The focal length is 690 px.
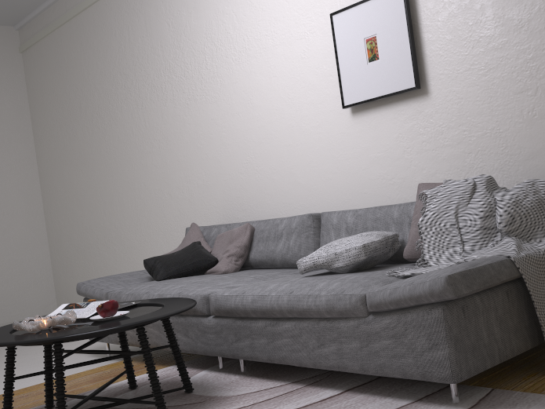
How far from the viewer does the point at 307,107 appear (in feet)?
14.8

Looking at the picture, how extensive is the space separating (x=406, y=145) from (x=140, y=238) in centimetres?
317

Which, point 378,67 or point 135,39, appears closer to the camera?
point 378,67

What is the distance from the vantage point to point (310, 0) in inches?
173

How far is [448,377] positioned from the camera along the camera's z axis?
243cm

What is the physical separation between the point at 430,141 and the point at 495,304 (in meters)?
1.38

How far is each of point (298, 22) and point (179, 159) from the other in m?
1.73

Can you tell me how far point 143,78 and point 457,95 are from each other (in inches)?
126

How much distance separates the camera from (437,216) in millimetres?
3144

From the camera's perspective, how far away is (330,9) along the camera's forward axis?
426cm

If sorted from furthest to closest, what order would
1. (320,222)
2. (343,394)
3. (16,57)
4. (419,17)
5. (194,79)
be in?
1. (16,57)
2. (194,79)
3. (320,222)
4. (419,17)
5. (343,394)

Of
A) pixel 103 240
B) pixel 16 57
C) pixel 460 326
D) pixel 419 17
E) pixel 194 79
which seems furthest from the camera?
pixel 16 57

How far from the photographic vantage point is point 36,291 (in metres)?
7.80

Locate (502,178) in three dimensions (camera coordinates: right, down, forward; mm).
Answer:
(1164, -131, 3461)

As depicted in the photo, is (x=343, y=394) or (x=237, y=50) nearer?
(x=343, y=394)

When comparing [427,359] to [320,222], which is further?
[320,222]

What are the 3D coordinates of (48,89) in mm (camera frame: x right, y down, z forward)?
(-2367, -1211, 7508)

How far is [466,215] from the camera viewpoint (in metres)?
3.04

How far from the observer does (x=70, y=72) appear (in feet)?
23.2

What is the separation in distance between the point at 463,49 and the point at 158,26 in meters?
2.98

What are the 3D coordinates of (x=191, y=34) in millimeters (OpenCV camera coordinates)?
(-620, -1306, 5408)

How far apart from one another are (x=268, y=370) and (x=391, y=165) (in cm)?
138

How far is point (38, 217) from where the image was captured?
25.9ft
